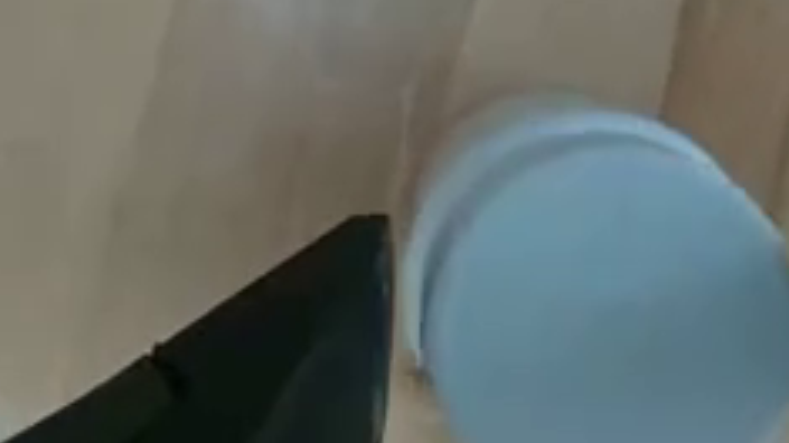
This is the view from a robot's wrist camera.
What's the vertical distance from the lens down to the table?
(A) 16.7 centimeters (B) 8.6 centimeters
(A)
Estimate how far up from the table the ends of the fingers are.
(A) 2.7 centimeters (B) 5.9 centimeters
(B)
